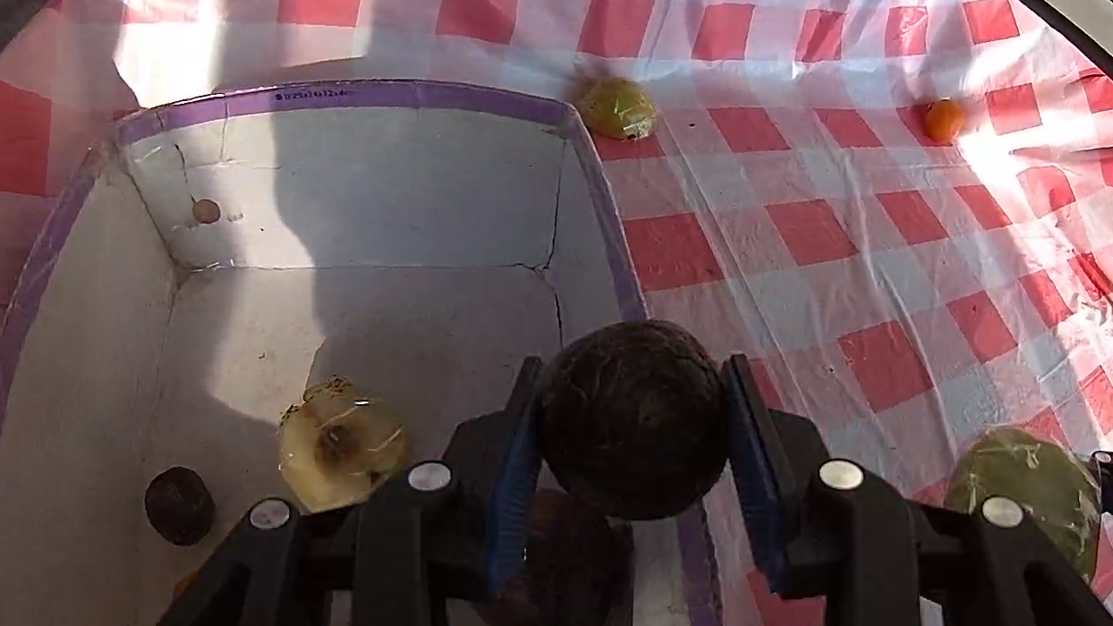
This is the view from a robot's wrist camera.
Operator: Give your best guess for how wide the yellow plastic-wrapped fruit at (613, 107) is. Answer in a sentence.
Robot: The width across the yellow plastic-wrapped fruit at (613, 107) works out to 57 mm.
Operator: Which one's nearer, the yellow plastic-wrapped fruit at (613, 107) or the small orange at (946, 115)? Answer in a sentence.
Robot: Between the yellow plastic-wrapped fruit at (613, 107) and the small orange at (946, 115), the one that comes first in depth is the yellow plastic-wrapped fruit.
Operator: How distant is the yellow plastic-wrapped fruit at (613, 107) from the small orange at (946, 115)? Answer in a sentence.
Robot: The direct distance between the small orange at (946, 115) and the yellow plastic-wrapped fruit at (613, 107) works out to 346 mm.
